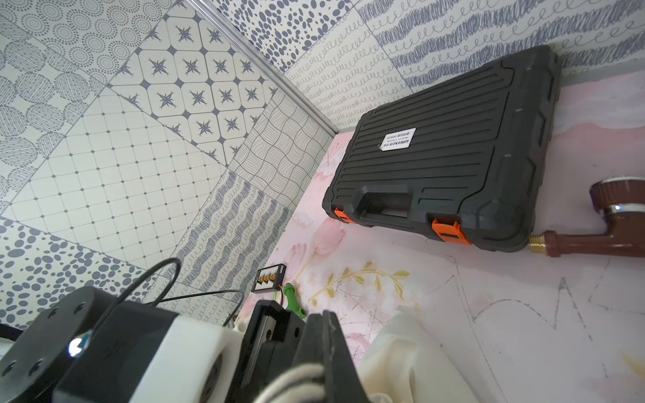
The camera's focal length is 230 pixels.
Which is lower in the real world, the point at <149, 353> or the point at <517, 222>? the point at <517, 222>
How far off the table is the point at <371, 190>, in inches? 2.9 inches
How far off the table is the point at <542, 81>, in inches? 2.8 inches
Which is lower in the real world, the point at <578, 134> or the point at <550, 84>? the point at <578, 134>
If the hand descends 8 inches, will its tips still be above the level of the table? yes
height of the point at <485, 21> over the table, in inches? 4.8 inches
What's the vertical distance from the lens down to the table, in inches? 13.5 inches
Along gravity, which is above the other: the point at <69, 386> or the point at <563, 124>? the point at <69, 386>
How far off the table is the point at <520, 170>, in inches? 2.8 inches
